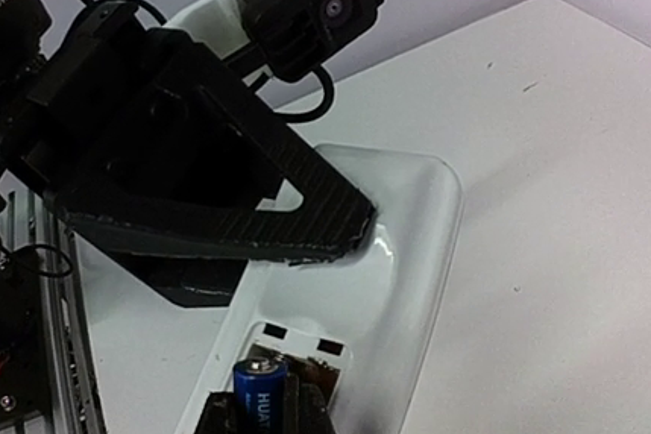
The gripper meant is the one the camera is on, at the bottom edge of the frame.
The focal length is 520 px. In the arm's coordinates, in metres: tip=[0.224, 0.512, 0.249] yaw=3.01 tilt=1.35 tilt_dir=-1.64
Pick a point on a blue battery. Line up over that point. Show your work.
Blue battery: at (261, 413)
Going straight down, the gripper lands at: (260, 414)
Gap right in the picture ~ 0.002 m
Gap up in the picture ~ -0.003 m
Picture right, in the arm's axes = (cos(yaw), sin(yaw)) = (cos(3.01), sin(3.01)) = (-0.991, 0.131)
Picture up, in the arm's axes = (-sin(yaw), cos(yaw)) = (-0.131, -0.991)
Move = gap right * picture right + gap up * picture up = 0.002 * (-0.991, 0.131) + (-0.003) * (-0.131, -0.991) = (-0.002, 0.003) m
New position = tip + move = (0.224, 0.512) + (-0.002, 0.003) = (0.222, 0.515) m
Distance to move = sqrt((-0.002)**2 + 0.003**2) = 0.004 m
Lined up before the move (within 0.02 m)? 0.004 < 0.02, so yes
